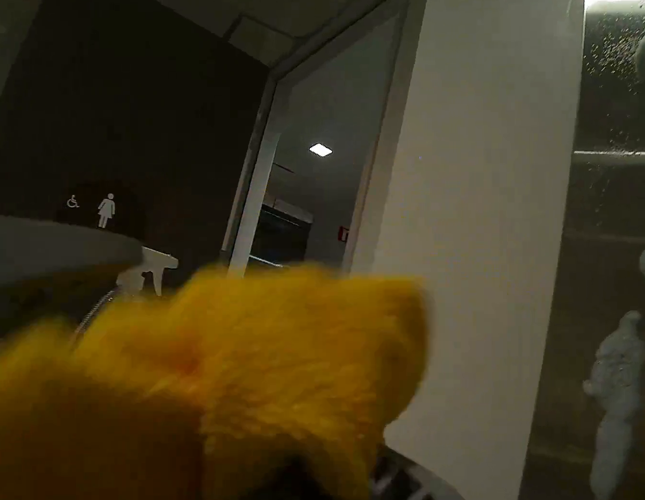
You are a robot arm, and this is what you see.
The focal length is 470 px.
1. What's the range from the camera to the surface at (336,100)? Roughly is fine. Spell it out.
Nine feet.
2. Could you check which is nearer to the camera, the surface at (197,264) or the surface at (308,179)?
The surface at (197,264).
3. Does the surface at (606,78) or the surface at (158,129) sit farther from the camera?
The surface at (158,129).
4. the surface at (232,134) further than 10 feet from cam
No.
